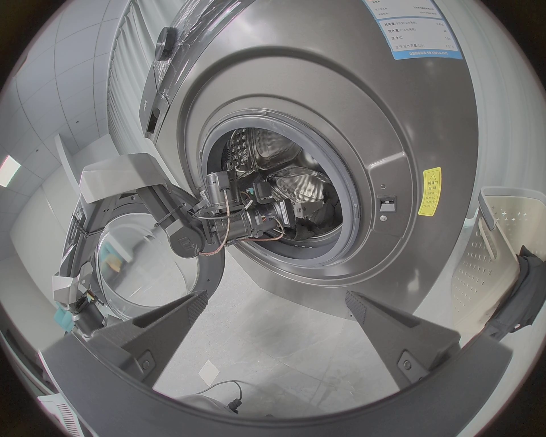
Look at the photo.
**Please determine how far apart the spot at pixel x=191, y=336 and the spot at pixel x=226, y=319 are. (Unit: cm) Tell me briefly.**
From the spot at pixel x=191, y=336 to the spot at pixel x=226, y=319 it is 23.3 centimeters.

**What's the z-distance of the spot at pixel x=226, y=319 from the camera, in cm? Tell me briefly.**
Seen from the camera, the spot at pixel x=226, y=319 lies at a depth of 60.6 centimeters.

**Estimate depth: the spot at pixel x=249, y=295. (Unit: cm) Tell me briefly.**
Looking through the camera, the spot at pixel x=249, y=295 is about 68.0 centimeters away.

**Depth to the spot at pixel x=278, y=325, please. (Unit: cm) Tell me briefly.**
Relative to the camera, the spot at pixel x=278, y=325 sits at a depth of 50.4 centimeters.

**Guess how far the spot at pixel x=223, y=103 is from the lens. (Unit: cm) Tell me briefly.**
The spot at pixel x=223, y=103 lies at roughly 16.6 centimeters from the camera.

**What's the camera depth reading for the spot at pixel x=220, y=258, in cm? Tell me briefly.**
Measured from the camera, the spot at pixel x=220, y=258 is 42.0 centimeters away.

